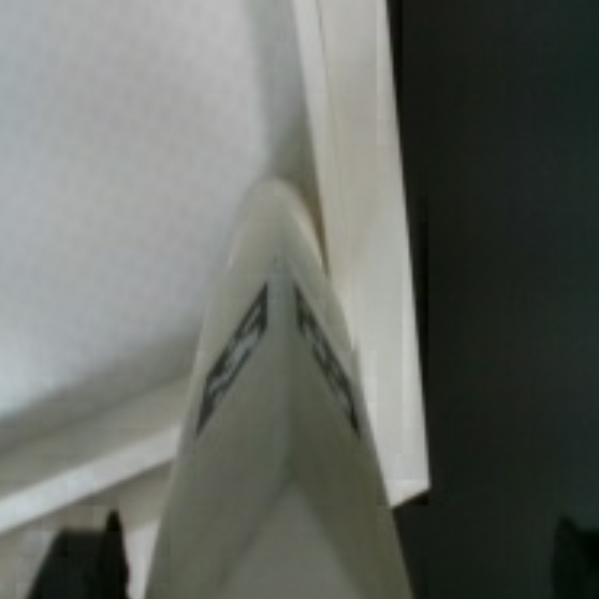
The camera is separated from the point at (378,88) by 16.1cm.
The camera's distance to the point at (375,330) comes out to 17.5cm.
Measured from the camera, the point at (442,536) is 22.3cm away.
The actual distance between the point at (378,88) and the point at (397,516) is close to 11.0cm.
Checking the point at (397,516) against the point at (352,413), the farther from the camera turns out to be the point at (397,516).
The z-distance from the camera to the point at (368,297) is 17.3cm.
